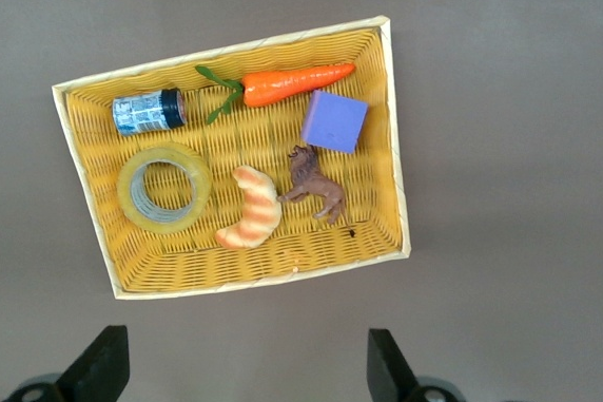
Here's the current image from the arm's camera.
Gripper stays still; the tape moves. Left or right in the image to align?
right
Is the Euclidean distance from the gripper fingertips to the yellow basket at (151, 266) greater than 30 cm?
Yes.
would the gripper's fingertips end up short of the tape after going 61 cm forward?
No.
